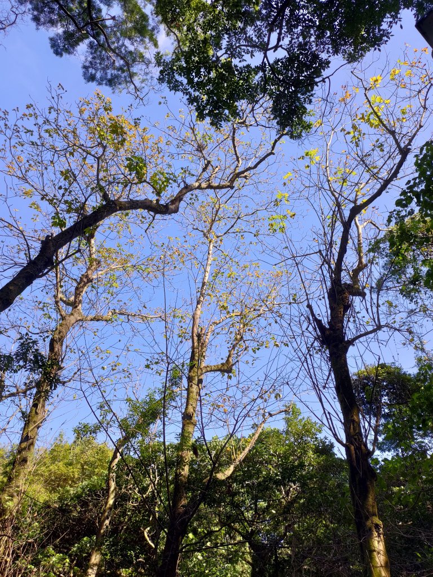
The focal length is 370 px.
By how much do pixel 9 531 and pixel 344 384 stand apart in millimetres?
4188

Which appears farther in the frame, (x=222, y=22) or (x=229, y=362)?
(x=229, y=362)

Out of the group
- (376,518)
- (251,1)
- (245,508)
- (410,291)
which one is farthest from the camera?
(245,508)

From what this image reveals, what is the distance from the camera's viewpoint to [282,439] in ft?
24.8

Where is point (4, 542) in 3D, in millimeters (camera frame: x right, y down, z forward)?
(-2578, 3091, 4520)

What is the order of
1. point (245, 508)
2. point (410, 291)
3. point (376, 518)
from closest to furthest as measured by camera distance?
point (376, 518), point (410, 291), point (245, 508)

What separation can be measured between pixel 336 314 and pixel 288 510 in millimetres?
4639

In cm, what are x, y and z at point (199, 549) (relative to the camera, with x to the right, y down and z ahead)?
(-14, 213, 304)

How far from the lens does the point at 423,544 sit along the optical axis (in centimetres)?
629

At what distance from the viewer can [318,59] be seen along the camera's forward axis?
4.36 m

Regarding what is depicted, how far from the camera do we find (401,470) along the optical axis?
4379mm

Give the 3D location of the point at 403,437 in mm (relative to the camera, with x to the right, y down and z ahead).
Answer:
(2276, 1816, 4531)

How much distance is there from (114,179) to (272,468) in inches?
225

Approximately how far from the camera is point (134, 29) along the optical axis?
604 cm

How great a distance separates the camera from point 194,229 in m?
8.73

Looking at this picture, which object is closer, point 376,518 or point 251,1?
point 376,518

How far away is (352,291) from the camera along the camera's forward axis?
388 centimetres

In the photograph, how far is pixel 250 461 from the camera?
6852 millimetres

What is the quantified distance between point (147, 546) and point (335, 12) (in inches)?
348

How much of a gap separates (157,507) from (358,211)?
5.76m

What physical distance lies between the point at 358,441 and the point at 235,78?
422cm

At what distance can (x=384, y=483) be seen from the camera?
3617 mm

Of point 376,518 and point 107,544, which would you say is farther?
point 107,544
